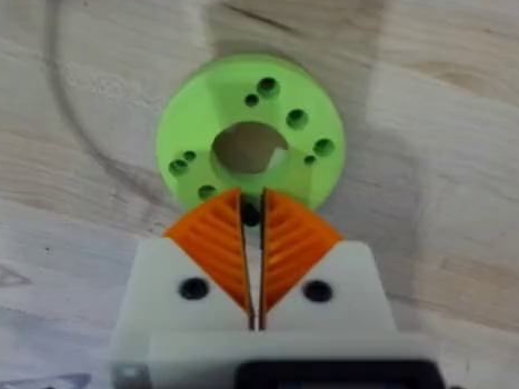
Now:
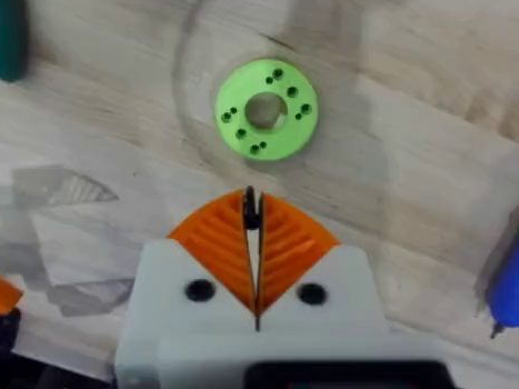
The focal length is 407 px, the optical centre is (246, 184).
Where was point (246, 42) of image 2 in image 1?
[201, 24]
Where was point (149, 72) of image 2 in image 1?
[31, 91]
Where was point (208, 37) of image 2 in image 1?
[127, 18]
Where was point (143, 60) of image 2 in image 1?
[16, 70]
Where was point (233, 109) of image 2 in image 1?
[189, 153]
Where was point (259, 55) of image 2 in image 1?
[228, 46]
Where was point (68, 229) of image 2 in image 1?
out of view
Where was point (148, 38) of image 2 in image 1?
[14, 28]
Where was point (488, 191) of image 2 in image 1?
out of view
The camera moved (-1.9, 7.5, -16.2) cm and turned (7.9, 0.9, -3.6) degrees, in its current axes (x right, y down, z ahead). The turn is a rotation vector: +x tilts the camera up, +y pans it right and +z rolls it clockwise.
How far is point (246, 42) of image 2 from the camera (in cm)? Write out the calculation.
Same point in image 1: (201, 24)
Lens distortion: small
With the camera's turn undone = (201, 24) rotated by (-7.9, -0.9, 3.6) degrees = (205, 83)
Disparity in x = 205 - 246 = -41 px
Pixels from centre = 205 - 246 = -41 px
Depth = (focal length * move right - pixels from centre * move ahead) / disparity = (407 * (-1.9) - (-41) * (-16.2)) / (-41) = (-773.3 - 664.2) / (-41) = -1437.5 / (-41) = 35.1 cm
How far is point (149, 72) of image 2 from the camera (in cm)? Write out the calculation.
Same point in image 1: (31, 91)
Lens distortion: small
With the camera's turn undone = (31, 91) rotated by (-7.9, -0.9, 3.6) degrees = (32, 135)
Disparity in x = 32 - 149 = -117 px
Pixels from centre = 32 - 246 = -214 px
Depth = (focal length * move right - pixels from centre * move ahead) / disparity = (407 * (-1.9) - (-214) * (-16.2)) / (-117) = (-773.3 - 3466.8) / (-117) = -4240.1 / (-117) = 36.2 cm
